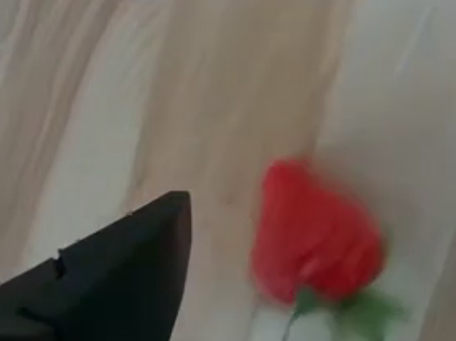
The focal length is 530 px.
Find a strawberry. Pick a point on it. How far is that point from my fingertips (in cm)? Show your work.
Where the fingertips would meet: at (343, 215), depth ~ 11.0 cm
Strawberry: at (316, 258), depth ~ 12.6 cm
Ahead = object depth - fingertip depth = 12.6 - 11.0 = 1.6 cm
Right of the fingertips ~ -0.5 cm
Down from the fingertips ~ 1.3 cm
Total distance = sqrt(ahead**2 + right**2 + down**2) = sqrt(1.6**2 + (-0.5)**2 + 1.3**2) = 2.1 cm
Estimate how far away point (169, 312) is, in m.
0.09
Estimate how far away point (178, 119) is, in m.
0.13
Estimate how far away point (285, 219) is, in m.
0.13
